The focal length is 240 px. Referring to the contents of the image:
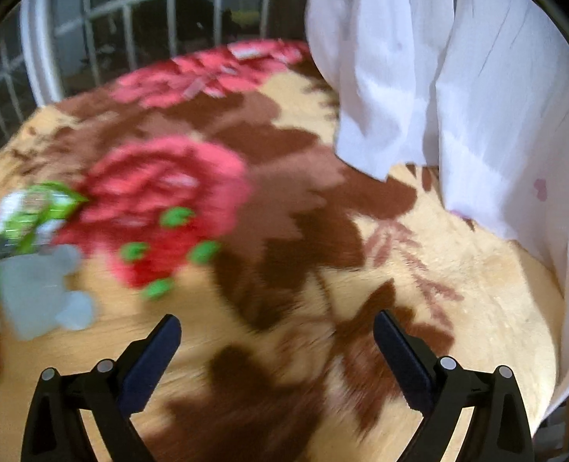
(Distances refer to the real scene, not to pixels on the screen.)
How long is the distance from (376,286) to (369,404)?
0.270 feet

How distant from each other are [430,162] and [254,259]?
26.7cm

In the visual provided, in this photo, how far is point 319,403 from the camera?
9.6cm

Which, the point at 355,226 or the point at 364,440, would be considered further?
the point at 355,226

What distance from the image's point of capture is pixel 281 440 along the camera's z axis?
3.11 inches

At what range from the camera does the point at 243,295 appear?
0.147 m

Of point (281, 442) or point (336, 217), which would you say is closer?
point (281, 442)

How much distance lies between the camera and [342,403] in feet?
0.317

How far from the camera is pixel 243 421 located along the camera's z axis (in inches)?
3.33

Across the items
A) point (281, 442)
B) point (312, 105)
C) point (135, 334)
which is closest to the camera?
point (281, 442)

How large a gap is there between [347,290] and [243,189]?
117mm

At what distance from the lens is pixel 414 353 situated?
0.229 feet

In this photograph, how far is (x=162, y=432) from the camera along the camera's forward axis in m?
0.074

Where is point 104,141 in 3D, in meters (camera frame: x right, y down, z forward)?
(-0.233, -0.123, 0.231)

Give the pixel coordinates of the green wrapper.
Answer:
(38, 213)

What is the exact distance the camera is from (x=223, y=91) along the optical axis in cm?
30.0

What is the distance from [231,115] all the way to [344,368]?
0.287m

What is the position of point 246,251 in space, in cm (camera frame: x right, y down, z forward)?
(-2.7, 1.4, 16.6)
